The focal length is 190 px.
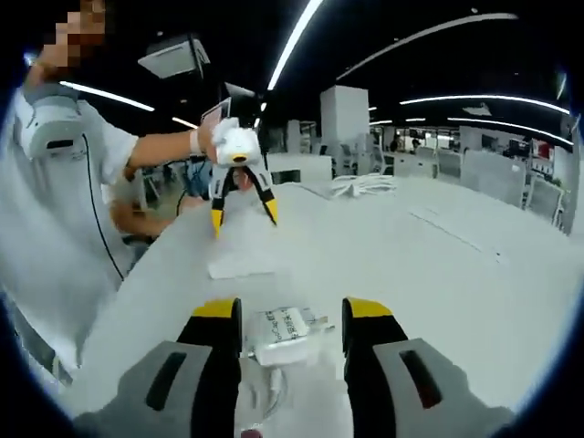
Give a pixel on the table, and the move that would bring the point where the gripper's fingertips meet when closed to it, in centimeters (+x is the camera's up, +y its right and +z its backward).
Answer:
(429, 265), offset (-0.9, 17.6, -8.1)

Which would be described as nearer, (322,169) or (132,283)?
(132,283)

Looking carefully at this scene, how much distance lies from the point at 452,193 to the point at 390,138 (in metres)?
5.304

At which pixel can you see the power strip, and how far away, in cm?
[241, 266], 25.0 cm

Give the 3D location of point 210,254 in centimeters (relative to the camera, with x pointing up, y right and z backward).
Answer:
(-5.8, -13.1, -28.6)

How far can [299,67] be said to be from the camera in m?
3.456

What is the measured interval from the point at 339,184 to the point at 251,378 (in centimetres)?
52.0

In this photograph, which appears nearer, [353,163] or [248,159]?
[248,159]

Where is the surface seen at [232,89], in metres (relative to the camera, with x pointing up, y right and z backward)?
(1.208, -0.562, -1.461)

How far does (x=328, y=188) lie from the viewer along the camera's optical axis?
64.5 cm

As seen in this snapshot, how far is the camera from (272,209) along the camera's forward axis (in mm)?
367

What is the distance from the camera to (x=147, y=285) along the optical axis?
20.4cm

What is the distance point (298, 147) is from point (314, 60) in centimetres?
296.2

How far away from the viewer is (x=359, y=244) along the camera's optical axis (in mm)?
285

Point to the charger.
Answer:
[286, 333]

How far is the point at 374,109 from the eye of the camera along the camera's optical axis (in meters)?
4.903

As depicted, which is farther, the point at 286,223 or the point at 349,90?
the point at 349,90

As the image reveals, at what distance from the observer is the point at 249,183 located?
0.393 metres

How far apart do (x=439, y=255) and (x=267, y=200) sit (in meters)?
0.314

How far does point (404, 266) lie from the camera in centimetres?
21.6
